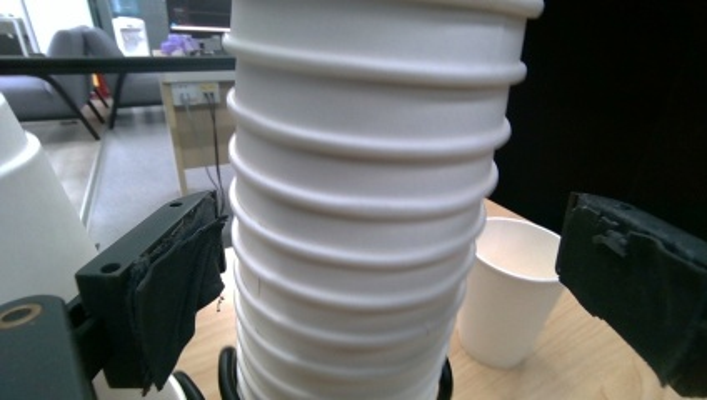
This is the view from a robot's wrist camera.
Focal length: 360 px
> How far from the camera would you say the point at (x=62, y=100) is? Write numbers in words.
two thousand five hundred fifty-seven millimetres
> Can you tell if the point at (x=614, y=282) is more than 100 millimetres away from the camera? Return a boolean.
false
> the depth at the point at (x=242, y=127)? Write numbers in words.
ninety-four millimetres
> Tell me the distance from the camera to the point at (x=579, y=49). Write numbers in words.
one thousand one hundred two millimetres
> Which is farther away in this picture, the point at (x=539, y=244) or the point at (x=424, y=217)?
the point at (x=539, y=244)
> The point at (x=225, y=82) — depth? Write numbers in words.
one thousand four hundred twenty-three millimetres
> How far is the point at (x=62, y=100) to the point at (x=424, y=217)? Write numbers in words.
three thousand three hundred ten millimetres
